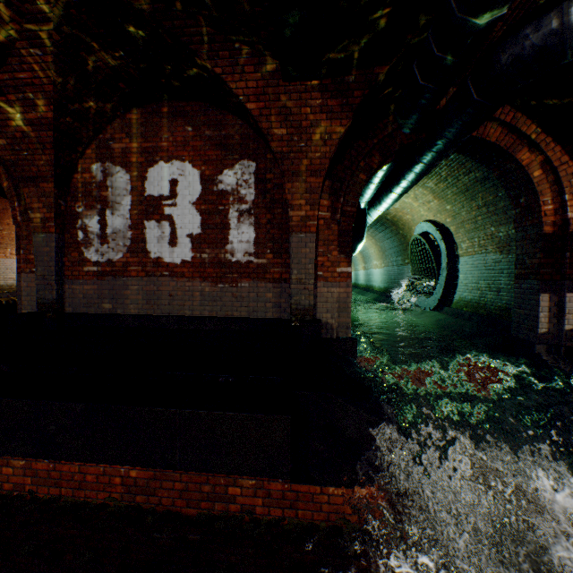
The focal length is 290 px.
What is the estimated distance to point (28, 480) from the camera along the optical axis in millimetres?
3471

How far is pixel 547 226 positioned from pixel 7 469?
8.64 meters

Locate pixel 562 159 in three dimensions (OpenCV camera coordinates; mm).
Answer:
(4519, -2073, 4688)

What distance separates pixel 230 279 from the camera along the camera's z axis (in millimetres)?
5438

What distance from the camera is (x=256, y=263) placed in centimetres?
538

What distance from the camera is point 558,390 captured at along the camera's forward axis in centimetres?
400

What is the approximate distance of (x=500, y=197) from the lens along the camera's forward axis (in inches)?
264

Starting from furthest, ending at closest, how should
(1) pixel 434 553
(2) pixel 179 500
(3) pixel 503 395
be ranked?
(3) pixel 503 395, (2) pixel 179 500, (1) pixel 434 553

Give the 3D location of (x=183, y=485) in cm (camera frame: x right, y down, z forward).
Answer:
(-118, 228, 328)

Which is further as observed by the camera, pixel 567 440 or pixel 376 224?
pixel 376 224

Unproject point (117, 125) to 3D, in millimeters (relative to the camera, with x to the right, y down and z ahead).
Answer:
(-3270, -3114, 5551)

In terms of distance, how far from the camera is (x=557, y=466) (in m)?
3.04

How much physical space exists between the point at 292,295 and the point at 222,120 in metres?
3.52

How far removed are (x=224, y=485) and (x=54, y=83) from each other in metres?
6.17

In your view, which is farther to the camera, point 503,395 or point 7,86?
point 7,86

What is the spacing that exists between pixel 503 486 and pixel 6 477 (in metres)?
5.79

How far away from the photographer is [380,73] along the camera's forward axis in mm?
3992

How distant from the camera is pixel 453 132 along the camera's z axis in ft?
14.4

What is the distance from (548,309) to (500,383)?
161 centimetres

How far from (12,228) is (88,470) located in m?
16.0

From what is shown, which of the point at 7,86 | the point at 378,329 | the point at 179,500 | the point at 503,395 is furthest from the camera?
the point at 378,329

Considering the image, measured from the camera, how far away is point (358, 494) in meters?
3.08

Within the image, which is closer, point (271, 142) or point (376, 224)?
point (271, 142)
